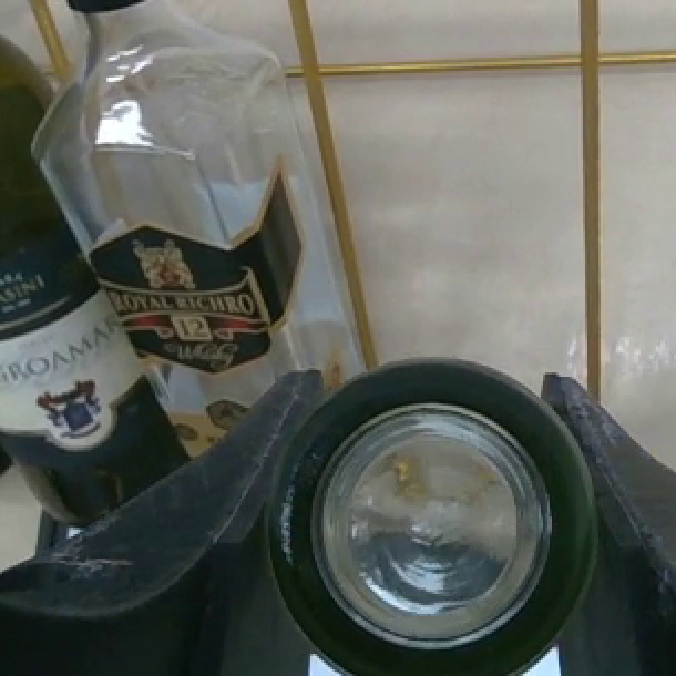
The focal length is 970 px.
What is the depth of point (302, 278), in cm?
32.3
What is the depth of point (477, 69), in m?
0.441
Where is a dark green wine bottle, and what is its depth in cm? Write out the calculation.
Position in the image: (428, 515)
Opposite edges: (314, 647), (551, 410)
Size in pixels = √((551 − 314)² + (647 − 410)²) = 335 px
True size ≈ 3.5 cm
Depth = focal length × true size ÷ size in pixels = 970 × 3.5 ÷ 335 = 10.1 cm
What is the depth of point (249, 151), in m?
0.285
